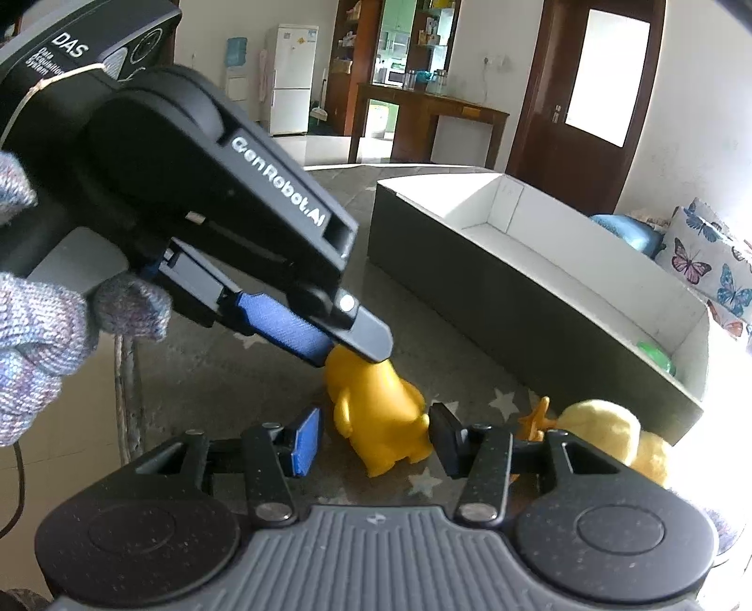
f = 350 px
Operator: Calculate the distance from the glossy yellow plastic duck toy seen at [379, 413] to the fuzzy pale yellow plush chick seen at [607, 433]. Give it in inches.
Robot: about 3.7 inches
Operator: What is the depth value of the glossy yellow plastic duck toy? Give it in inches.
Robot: about 5.0 inches
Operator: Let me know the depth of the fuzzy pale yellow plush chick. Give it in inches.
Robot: about 4.5 inches
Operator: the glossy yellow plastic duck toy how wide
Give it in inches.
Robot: about 1.4 inches
